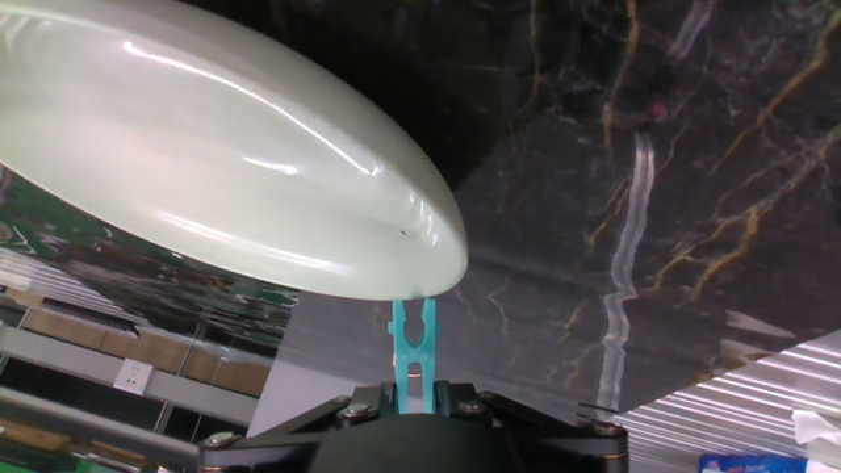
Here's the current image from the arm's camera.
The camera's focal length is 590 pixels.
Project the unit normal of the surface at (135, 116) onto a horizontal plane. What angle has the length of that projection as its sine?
Approximately 3 deg.
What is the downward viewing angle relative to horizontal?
Approximately 21 deg.
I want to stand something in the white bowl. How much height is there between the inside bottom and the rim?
Approximately 0.029 meters.
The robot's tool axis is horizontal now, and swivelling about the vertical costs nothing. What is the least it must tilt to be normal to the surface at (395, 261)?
Approximately 36 deg.
